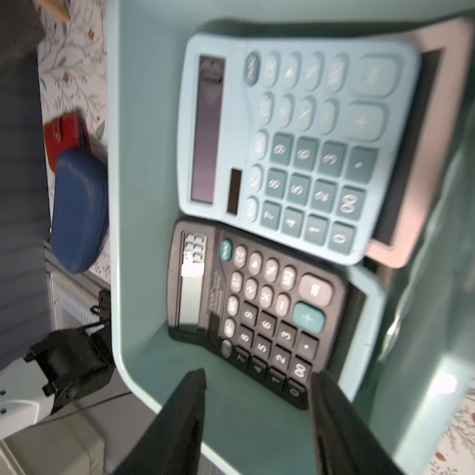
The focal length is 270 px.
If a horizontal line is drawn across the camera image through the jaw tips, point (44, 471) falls below it.
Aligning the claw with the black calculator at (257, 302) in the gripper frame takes 0.4 centimeters to the left and 5.5 centimeters down.
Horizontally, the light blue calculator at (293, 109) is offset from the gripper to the right.
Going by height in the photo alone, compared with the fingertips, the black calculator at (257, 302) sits higher.
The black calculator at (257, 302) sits 12.0 centimeters from the gripper's fingertips.
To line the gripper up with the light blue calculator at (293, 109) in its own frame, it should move 2.0 centimeters to the right and 7.8 centimeters up.
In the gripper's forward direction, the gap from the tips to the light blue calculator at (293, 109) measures 12.2 centimeters.
